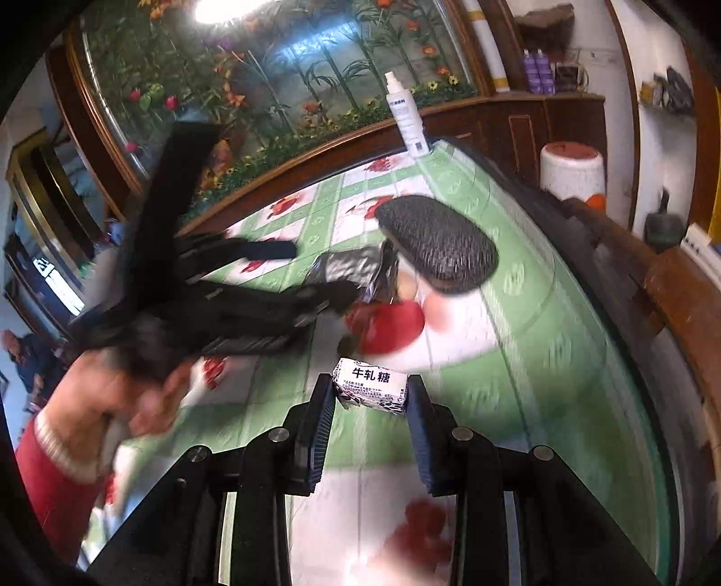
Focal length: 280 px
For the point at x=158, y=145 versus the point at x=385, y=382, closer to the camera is the point at x=158, y=145.
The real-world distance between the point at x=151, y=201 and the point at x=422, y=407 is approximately 0.127m.
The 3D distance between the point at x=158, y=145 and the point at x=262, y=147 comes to 1.329m.
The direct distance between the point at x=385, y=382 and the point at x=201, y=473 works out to 0.081m.
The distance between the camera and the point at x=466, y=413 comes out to 0.143m.
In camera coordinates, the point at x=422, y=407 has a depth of 0.092m.
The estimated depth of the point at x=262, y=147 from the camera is 1.095m.
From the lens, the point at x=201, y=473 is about 0.056m away.
